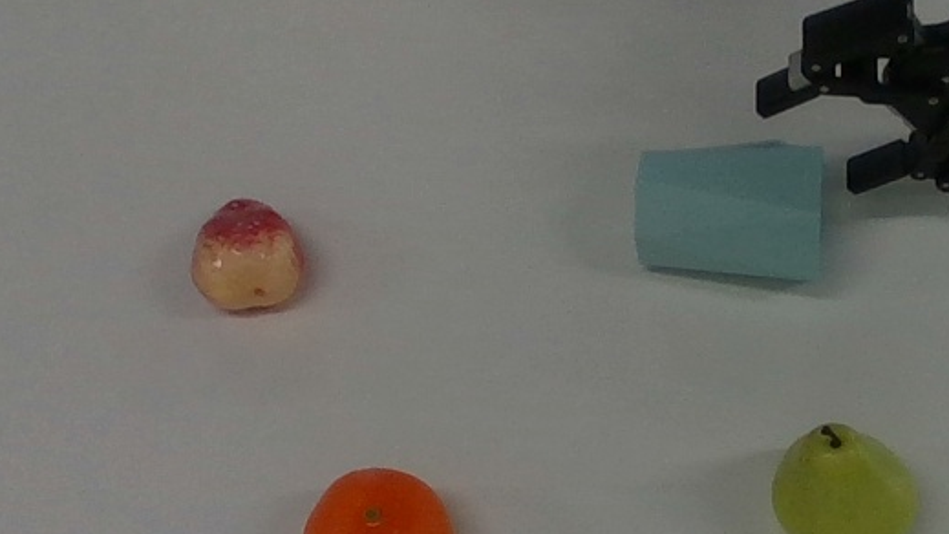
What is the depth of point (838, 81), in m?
0.844
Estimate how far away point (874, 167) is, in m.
0.934
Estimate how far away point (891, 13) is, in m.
0.810
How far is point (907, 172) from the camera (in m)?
0.923
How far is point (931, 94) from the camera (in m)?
0.842
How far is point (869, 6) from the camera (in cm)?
81.8
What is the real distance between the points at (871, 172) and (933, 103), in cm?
9.3
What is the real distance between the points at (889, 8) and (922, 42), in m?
0.027
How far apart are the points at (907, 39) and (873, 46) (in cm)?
1.8
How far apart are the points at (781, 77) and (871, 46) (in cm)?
6.1
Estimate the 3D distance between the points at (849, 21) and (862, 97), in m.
0.044
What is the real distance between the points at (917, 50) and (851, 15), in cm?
3.8
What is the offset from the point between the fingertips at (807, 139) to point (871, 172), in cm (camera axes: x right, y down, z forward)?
3.8, 1.5, 2.1
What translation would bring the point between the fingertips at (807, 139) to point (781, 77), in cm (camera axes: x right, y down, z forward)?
-1.7, -2.3, -5.2
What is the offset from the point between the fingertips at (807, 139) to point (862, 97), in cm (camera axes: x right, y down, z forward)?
2.4, -0.9, -6.4
